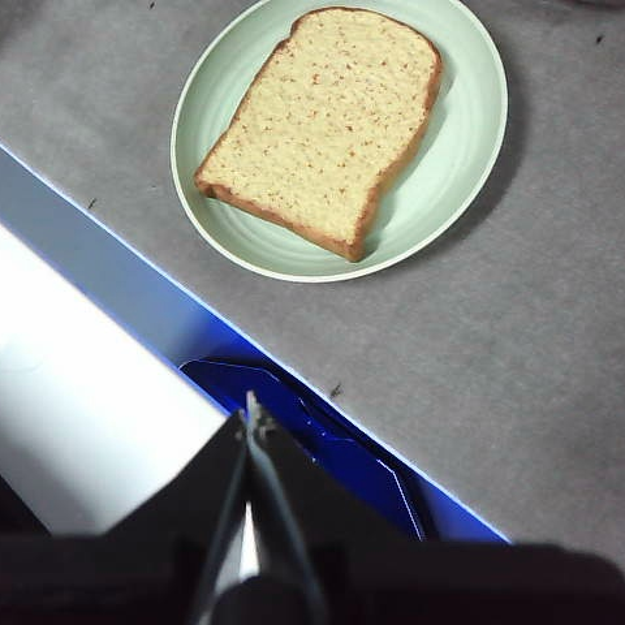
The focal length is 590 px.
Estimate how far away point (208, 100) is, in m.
0.40
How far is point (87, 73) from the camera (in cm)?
44.7
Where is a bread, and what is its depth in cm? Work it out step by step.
Pixel: (326, 123)
Edges: (251, 83), (409, 161)
Span in pixels = √((409 - 251)² + (161 - 83)²) = 176 px
Actual span ≈ 11.3 cm
Depth = focal length × actual span / span in pixels = 590 × 11.3 / 176 = 37.9 cm
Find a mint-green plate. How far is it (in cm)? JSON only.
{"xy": [462, 158], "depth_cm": 33.8}
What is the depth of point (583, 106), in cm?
32.8
